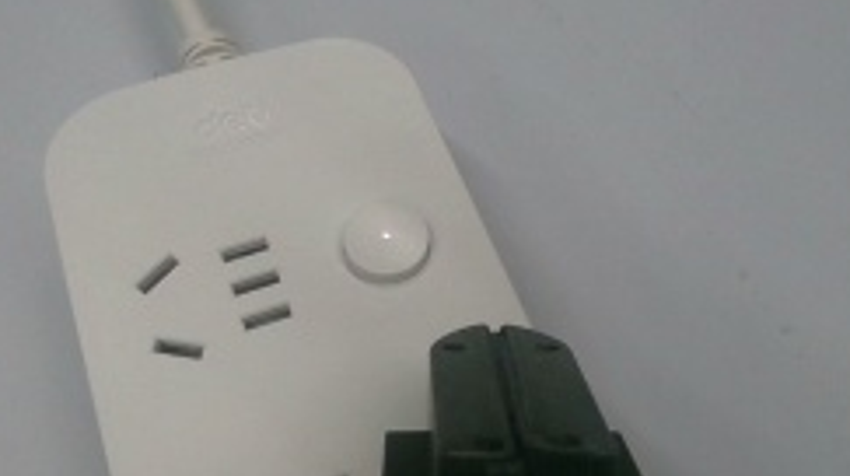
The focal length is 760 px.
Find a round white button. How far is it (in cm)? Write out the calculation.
Position in the image: (383, 243)
Edges: (341, 243), (428, 243)
Span in the image = 428 - 341 = 87 px
Real span ≈ 1.4 cm
Distance from the camera = focal length · real span / span in the image = 760 · 1.4 / 87 = 12.2 cm
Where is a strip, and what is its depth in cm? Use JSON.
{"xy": [250, 327], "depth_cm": 11.8}
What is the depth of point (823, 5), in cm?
19.4
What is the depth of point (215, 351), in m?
0.116
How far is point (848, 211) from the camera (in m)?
0.170
